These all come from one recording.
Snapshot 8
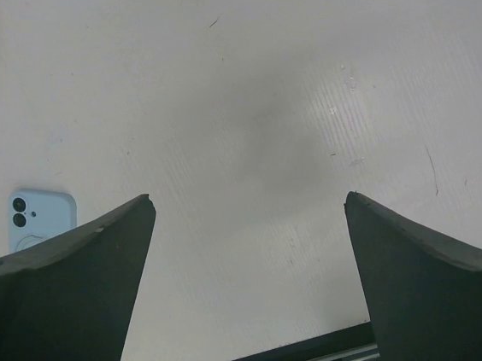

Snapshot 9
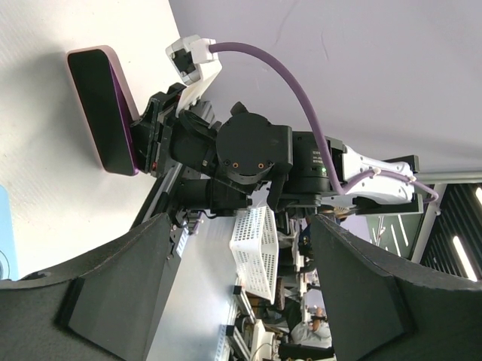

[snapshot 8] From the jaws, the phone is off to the left as seen in the photo.
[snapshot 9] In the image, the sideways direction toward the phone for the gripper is left.
